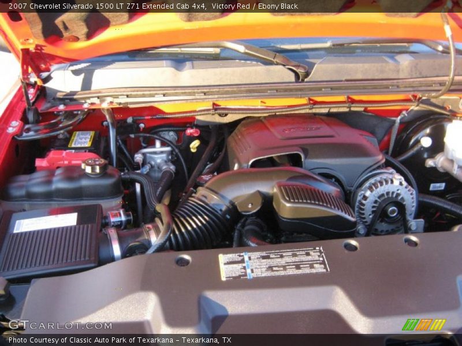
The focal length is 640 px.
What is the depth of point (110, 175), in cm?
170.0
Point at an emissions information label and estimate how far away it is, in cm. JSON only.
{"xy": [272, 263], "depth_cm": 139.5}
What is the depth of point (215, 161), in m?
2.000
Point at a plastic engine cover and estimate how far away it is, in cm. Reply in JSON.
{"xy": [306, 143], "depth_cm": 177.2}
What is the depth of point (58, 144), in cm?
189.6
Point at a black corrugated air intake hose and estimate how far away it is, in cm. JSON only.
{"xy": [212, 210], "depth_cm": 159.9}
